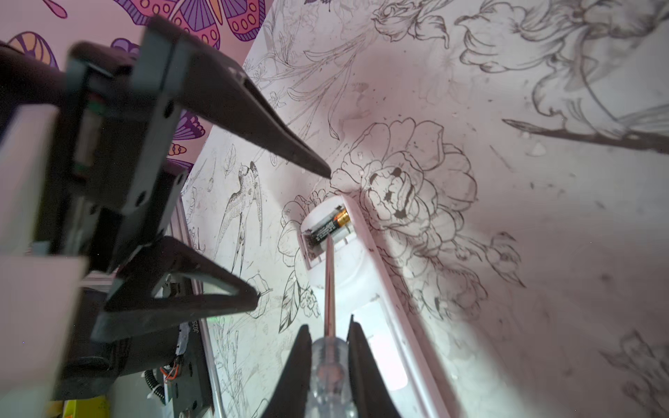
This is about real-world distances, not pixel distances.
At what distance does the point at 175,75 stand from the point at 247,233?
8.43 inches

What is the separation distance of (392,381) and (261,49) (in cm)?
40.9

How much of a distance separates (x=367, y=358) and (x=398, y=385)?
0.090 metres

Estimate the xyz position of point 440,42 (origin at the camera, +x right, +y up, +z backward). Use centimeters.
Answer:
(8.0, 10.8, -16.8)

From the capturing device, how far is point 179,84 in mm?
82

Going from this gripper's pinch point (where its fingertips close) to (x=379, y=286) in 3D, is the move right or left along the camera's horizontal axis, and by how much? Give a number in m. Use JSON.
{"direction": "right", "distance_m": 0.032}

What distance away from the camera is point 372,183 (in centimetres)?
18.1

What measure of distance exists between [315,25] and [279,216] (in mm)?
214

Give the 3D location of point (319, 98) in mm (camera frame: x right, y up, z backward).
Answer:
(-9, 102, -243)

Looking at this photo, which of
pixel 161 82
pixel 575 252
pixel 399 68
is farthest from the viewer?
pixel 399 68

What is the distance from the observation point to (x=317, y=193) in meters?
0.216

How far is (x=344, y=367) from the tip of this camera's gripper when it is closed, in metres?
0.025

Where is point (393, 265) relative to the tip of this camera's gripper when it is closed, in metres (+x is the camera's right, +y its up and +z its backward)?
(0.044, 0.012, -0.062)

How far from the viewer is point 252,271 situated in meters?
0.255

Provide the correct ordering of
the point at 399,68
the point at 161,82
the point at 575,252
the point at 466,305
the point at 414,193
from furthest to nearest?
the point at 399,68, the point at 414,193, the point at 466,305, the point at 575,252, the point at 161,82

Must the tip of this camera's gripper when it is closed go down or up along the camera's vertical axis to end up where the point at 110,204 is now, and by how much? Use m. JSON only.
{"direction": "up", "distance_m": 0.050}

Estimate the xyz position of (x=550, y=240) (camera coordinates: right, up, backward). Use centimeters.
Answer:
(10.4, -1.6, -11.0)

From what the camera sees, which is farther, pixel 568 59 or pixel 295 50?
pixel 295 50

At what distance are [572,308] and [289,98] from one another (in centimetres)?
28.4

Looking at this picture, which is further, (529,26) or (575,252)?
(529,26)

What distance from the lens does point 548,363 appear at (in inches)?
4.02

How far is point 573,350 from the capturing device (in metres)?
0.098

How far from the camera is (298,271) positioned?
8.31 inches

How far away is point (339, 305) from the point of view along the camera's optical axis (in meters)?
0.158

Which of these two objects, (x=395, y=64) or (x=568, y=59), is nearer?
(x=568, y=59)

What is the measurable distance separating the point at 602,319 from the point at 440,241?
0.067 meters

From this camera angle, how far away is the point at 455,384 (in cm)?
12.2
